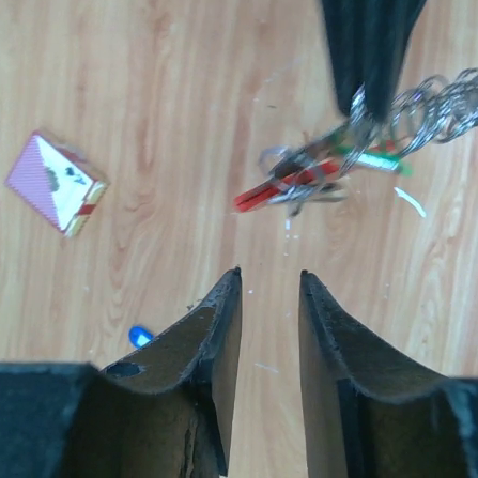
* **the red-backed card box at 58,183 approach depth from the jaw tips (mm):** 234
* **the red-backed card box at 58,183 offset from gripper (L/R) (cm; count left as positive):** 21.1
